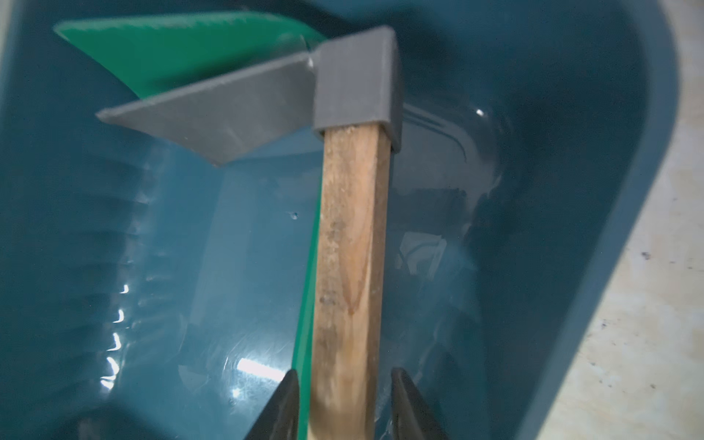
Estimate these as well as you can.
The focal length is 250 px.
**Question:** How do point x=501, y=193 and point x=291, y=65 compare, which is closer to the camera? Format: JSON
**Answer:** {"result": "point x=291, y=65"}

**Question:** How do point x=588, y=269 and point x=476, y=310 compare, which is closer to the camera? Format: JSON
**Answer:** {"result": "point x=588, y=269"}

**Question:** How do point x=620, y=116 and point x=493, y=378 compare, which is closer to the camera? Format: JSON
**Answer:** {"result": "point x=620, y=116"}

